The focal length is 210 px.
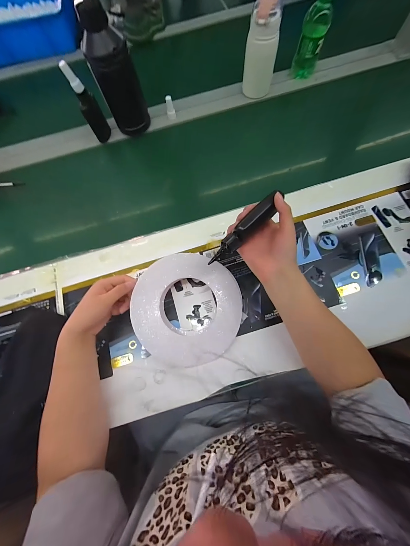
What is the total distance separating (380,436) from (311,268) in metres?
0.267

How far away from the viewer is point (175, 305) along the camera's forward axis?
16.59 inches

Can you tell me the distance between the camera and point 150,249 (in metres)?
0.476

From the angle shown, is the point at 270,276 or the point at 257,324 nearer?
the point at 270,276

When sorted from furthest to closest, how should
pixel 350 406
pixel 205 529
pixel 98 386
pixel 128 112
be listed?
pixel 128 112 → pixel 98 386 → pixel 350 406 → pixel 205 529

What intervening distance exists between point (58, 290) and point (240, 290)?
37.3 centimetres

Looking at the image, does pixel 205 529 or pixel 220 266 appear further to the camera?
pixel 220 266

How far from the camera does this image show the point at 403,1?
2.295 feet

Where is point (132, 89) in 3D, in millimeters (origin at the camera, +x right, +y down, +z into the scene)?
(-165, -418, 488)

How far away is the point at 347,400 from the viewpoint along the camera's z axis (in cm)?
30.3

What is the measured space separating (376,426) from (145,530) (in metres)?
0.299

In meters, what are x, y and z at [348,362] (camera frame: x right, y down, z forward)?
(0.215, 0.134, 0.320)

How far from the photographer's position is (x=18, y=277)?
1.515 feet

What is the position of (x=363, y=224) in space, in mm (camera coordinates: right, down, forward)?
(331, -102, 447)

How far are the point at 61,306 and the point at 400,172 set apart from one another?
0.791 meters

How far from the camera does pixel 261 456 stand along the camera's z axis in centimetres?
28.1

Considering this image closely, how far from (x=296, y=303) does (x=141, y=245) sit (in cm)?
33.2

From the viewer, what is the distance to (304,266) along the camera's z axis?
0.433 m

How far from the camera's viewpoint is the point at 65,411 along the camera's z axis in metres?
0.327

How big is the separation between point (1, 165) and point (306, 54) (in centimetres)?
82.7

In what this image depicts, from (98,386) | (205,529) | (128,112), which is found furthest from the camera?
(128,112)

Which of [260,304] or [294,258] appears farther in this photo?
[260,304]

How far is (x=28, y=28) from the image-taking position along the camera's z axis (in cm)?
61.9
